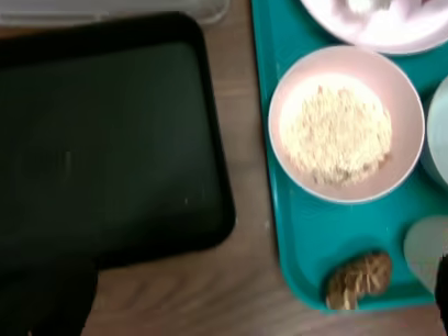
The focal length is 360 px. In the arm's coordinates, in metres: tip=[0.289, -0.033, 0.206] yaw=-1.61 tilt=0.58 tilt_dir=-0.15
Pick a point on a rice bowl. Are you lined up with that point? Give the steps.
Rice bowl: pixel (346, 123)
Going straight down, the gripper lands at: (248, 209)
Offset right in the image ≈ 0.080 m
Offset up in the image ≈ 0.073 m
Image right, in the arm's axes = (cos(yaw), sin(yaw)) = (cos(-1.61), sin(-1.61)) = (-0.039, -0.999)
Image up, in the arm's axes = (-sin(yaw), cos(yaw)) = (0.999, -0.039)
Move = offset right × image right + offset up × image up = 0.080 × (-0.039, -0.999) + 0.073 × (0.999, -0.039) = (0.070, -0.083) m
New position = tip + move = (0.289, -0.033) + (0.070, -0.083) = (0.359, -0.116) m
Distance to move = √(0.070² + (-0.083)²) = 0.109 m
Lined up (within 0.02 m)? 0.109 ≥ 0.02, so no
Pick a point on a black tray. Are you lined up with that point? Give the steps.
Black tray: pixel (59, 138)
Going straight down, the gripper lands at: (248, 209)
Offset right in the image ≈ -0.159 m
Offset up in the image ≈ 0.057 m
Image right, in the arm's axes = (cos(yaw), sin(yaw)) = (cos(-1.61), sin(-1.61)) = (-0.039, -0.999)
Image up, in the arm's axes = (-sin(yaw), cos(yaw)) = (0.999, -0.039)
Move = offset right × image right + offset up × image up = -0.159 × (-0.039, -0.999) + 0.057 × (0.999, -0.039) = (0.063, 0.157) m
New position = tip + move = (0.289, -0.033) + (0.063, 0.157) = (0.352, 0.124) m
Distance to move = √(0.063² + 0.157²) = 0.169 m
Lined up (within 0.02 m)? 0.169 ≥ 0.02, so no
